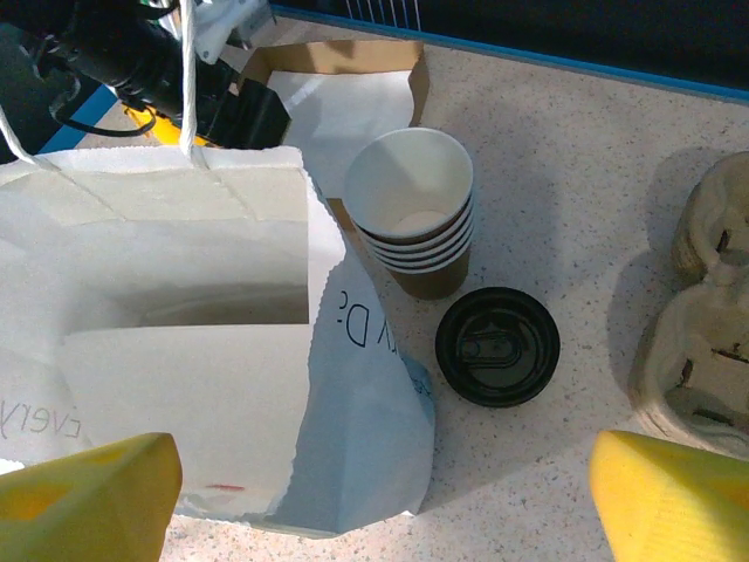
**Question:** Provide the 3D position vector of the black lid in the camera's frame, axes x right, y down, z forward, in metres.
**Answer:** (0.095, 0.040, 0.359)

